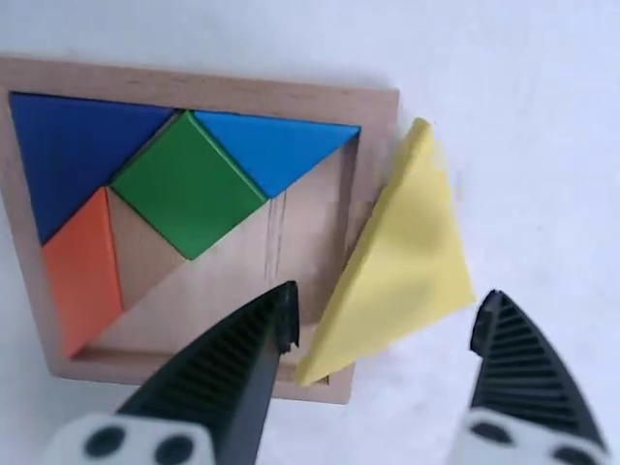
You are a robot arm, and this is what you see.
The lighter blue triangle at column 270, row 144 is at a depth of 0.130m.
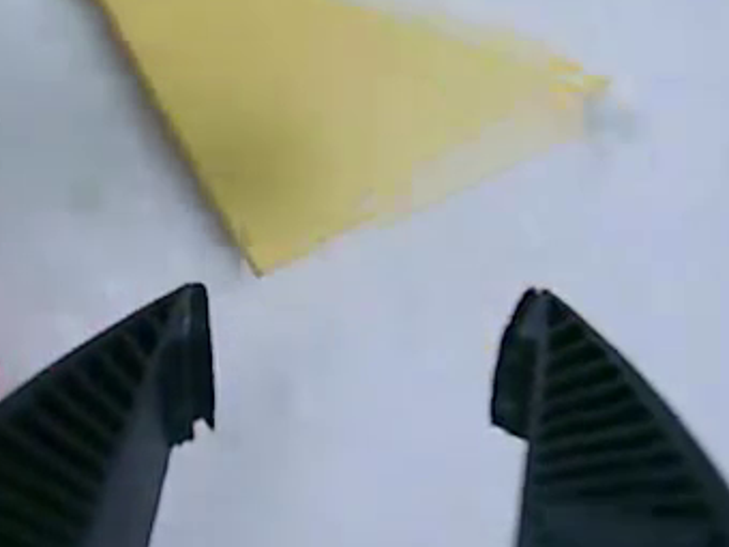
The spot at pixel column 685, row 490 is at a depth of 0.096m.
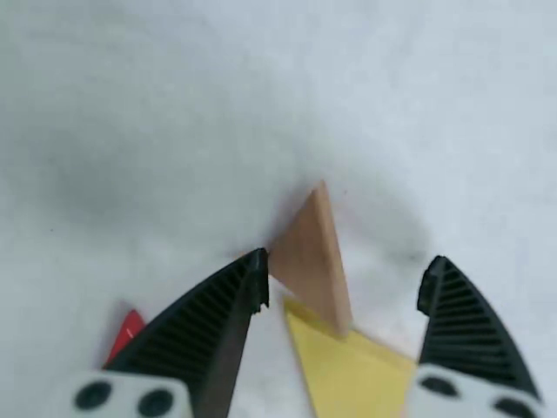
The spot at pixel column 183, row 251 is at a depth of 0.123m.
